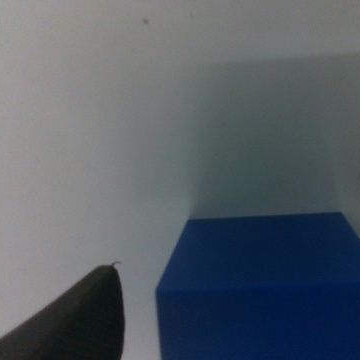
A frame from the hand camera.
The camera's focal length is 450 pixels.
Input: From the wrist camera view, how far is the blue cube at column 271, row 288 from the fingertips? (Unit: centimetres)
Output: 1.5 centimetres
